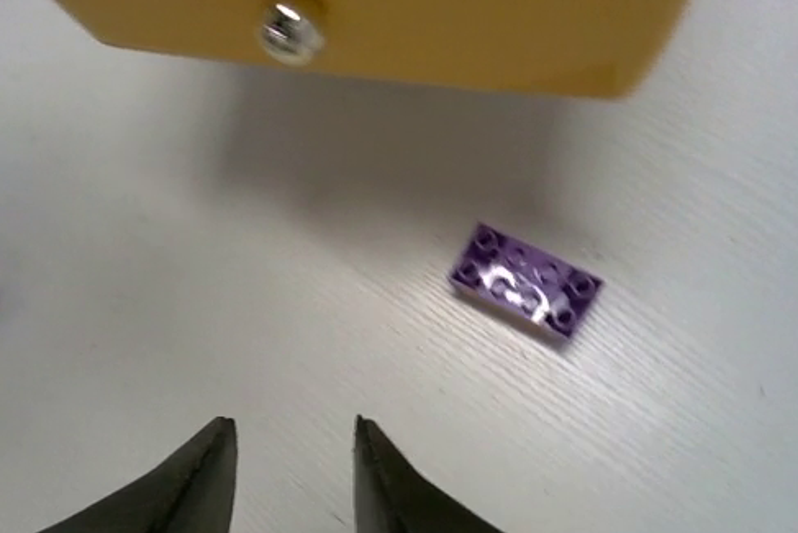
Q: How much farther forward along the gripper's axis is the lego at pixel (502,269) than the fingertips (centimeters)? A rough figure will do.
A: 14 cm along the approach axis.
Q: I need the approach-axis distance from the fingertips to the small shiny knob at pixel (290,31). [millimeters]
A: I'd say 127 mm.
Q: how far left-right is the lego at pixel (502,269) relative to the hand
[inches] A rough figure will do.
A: 3 in right, roughly.
